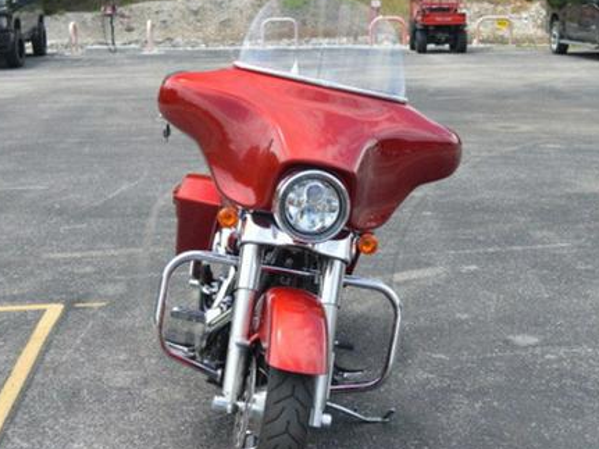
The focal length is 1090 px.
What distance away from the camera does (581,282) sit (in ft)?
22.0

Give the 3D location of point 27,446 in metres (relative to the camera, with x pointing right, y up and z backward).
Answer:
(-1.08, -0.88, -4.30)

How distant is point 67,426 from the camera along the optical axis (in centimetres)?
450

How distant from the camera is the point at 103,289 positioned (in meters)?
6.56

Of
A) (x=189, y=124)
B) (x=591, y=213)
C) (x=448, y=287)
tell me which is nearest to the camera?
(x=189, y=124)

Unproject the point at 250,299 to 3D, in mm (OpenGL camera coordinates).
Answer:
(-173, -267, -3863)

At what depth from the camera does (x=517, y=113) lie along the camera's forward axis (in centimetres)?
1550

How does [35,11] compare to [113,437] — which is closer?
[113,437]

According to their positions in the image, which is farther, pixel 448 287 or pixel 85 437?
pixel 448 287

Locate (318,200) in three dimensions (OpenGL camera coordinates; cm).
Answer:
(7, 8, -364)

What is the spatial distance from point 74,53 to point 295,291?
2968 centimetres

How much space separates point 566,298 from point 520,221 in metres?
2.11

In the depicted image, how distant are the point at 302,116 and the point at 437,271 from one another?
3.30 meters

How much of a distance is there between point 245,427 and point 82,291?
9.74ft

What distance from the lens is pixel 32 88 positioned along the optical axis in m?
20.2

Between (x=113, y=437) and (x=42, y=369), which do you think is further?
(x=42, y=369)

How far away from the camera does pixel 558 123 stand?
14.4m

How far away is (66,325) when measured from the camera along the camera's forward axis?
5.87m

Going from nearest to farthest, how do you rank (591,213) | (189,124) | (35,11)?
(189,124), (591,213), (35,11)

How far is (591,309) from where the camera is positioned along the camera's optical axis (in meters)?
6.19

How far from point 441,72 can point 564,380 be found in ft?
60.4

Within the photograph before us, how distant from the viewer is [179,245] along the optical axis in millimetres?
5181

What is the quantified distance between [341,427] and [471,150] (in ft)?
25.8
